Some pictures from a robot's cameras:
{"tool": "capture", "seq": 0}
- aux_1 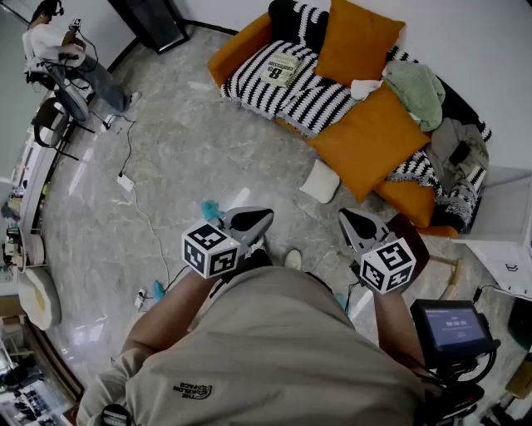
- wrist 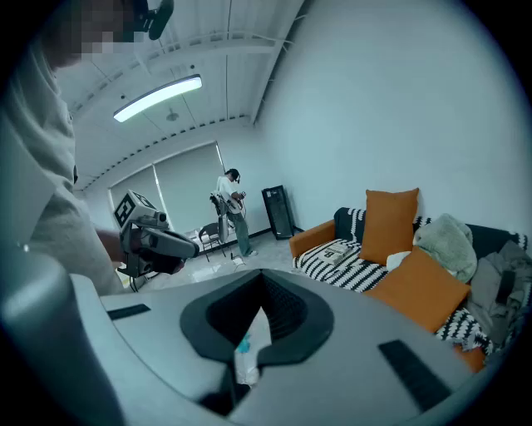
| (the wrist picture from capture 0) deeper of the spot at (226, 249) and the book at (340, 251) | spot at (226, 249) |
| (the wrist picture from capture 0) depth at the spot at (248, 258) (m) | 2.13 |
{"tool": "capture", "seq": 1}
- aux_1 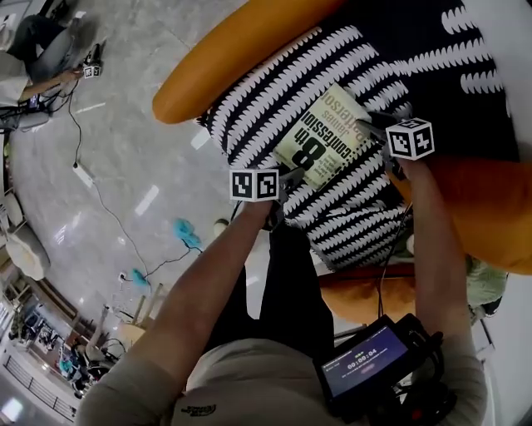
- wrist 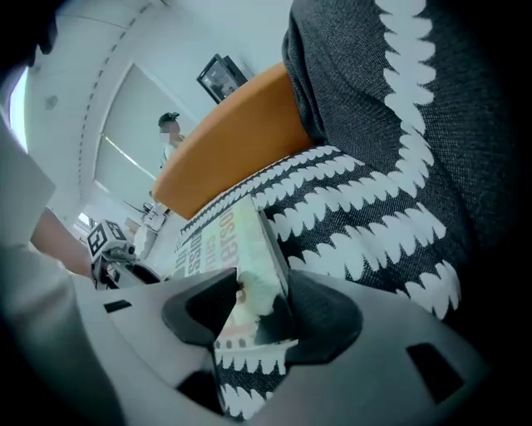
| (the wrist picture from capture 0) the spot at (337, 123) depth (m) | 0.97 |
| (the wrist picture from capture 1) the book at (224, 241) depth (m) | 0.15 |
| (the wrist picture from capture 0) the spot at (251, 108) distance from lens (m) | 2.44 |
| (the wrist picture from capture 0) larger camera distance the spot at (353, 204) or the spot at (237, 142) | spot at (237, 142) |
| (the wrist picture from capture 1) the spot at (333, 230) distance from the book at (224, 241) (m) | 0.13 |
